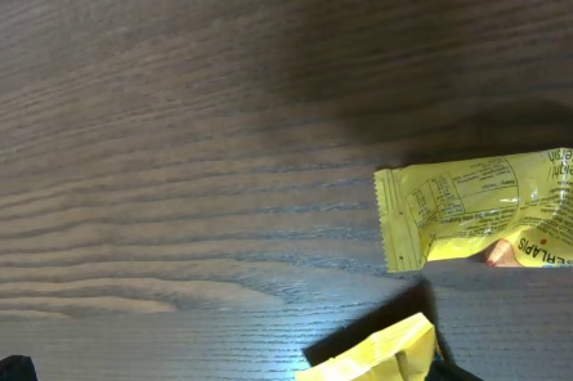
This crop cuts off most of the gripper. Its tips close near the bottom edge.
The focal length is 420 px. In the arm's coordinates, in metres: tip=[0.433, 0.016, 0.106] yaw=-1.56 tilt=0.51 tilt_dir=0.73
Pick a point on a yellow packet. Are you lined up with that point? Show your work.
Yellow packet: pixel (545, 201)
Going straight down, the gripper lands at: (305, 284)
Error right in the image ≈ 0.086 m
Error up in the image ≈ 0.041 m
Image right, in the arm's axes = (cos(yaw), sin(yaw)) = (cos(-1.56), sin(-1.56)) = (0.011, -1.000)
Image up, in the arm's axes = (-sin(yaw), cos(yaw)) = (1.000, 0.011)
Move = error right × image right + error up × image up = 0.086 × (0.011, -1.000) + 0.041 × (1.000, 0.011) = (0.042, -0.086) m
Goal = tip + move = (0.433, 0.016) + (0.042, -0.086) = (0.475, -0.070) m
Length of the move = √(0.042² + (-0.086)²) = 0.096 m
Lined up (within 0.02 m)? 0.096 ≥ 0.02, so no
